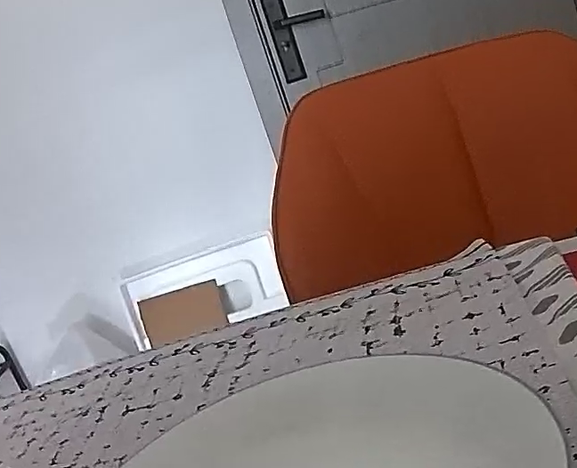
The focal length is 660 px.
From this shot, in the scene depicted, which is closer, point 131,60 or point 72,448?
point 72,448

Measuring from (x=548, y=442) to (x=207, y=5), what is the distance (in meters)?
1.616

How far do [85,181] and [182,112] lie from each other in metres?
0.339

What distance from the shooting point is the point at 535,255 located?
1.476 feet

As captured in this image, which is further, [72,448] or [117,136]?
[117,136]

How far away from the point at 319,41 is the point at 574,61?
0.989 meters

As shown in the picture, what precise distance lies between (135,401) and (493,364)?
0.824 ft

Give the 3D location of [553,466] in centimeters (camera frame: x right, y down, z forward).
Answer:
(8.3, 7.3, 18.9)

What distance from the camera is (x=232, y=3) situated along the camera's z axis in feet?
5.328

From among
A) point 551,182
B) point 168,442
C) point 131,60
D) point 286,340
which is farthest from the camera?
point 131,60

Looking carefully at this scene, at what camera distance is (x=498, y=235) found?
0.749 metres

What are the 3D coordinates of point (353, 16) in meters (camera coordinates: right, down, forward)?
(0.146, -0.550, 1.607)

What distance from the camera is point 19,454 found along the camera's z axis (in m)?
0.441

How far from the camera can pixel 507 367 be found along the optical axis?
32.2 centimetres

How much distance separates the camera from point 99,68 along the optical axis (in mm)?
1721

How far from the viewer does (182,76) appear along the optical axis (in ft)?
5.586

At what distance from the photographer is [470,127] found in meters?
0.759

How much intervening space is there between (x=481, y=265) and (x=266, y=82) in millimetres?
1283

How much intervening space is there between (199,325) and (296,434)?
1.526 m

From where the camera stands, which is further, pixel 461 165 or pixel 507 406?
pixel 461 165

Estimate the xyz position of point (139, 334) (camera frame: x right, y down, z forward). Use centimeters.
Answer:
(-42.8, 27.5, 184.6)

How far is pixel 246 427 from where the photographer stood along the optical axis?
1.009 ft

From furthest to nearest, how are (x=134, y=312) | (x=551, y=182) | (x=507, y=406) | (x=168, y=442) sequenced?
(x=134, y=312) > (x=551, y=182) > (x=168, y=442) > (x=507, y=406)
